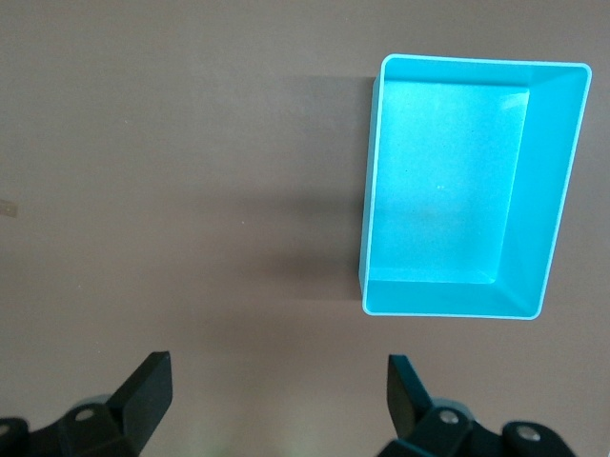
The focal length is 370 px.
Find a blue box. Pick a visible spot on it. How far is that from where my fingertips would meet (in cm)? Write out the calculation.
Where the fingertips would meet: at (283, 364), depth ≈ 16.4 cm
Blue box: at (473, 140), depth ≈ 53.4 cm
Ahead = object depth - fingertip depth = 53.4 - 16.4 = 37.0 cm
Right of the fingertips ≈ 25.2 cm
Down from the fingertips ≈ -19.0 cm
Total distance = sqrt(ahead^2 + right^2 + down^2) = sqrt(37.0^2 + 25.2^2 + (-19.0)^2) = 48.6 cm
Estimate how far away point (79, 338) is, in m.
0.603
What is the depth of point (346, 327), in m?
0.603
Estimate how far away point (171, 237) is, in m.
0.565
